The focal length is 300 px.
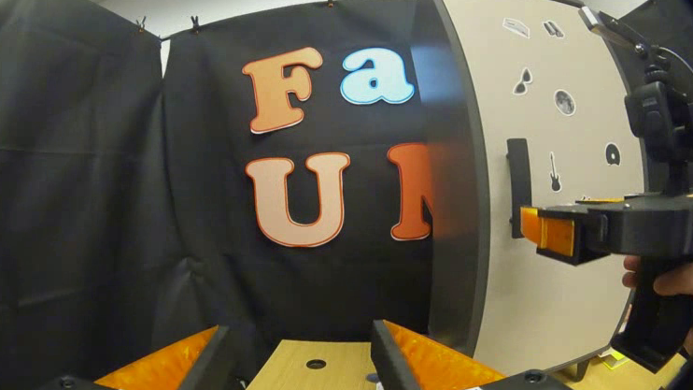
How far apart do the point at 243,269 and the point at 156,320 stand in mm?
371

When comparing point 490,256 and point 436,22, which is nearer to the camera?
point 490,256

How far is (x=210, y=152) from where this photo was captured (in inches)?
37.81

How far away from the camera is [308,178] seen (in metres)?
0.94

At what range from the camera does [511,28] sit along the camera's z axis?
1.287 feet

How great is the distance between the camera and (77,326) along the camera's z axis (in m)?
0.43

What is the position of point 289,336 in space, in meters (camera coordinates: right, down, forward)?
(-0.185, 0.585, 0.962)

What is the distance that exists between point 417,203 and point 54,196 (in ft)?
3.23

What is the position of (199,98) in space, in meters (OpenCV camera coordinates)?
(-0.534, -0.411, 0.956)

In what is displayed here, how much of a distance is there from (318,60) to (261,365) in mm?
1324

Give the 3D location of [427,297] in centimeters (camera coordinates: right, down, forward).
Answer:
(27.0, 37.0, 88.8)

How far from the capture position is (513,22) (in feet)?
1.28

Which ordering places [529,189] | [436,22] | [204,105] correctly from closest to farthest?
[529,189], [436,22], [204,105]

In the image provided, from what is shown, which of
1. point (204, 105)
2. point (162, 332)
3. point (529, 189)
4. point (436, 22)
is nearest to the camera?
point (529, 189)

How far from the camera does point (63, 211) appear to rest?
0.47 m

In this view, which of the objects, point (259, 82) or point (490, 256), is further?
point (259, 82)

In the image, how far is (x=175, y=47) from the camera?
0.95 m

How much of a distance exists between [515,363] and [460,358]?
455 millimetres

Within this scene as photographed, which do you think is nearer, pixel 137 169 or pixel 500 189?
pixel 500 189

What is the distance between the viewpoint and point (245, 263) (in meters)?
0.97

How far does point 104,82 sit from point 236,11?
0.73 metres

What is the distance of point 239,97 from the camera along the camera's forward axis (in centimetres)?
96.8

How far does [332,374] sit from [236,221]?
0.65m
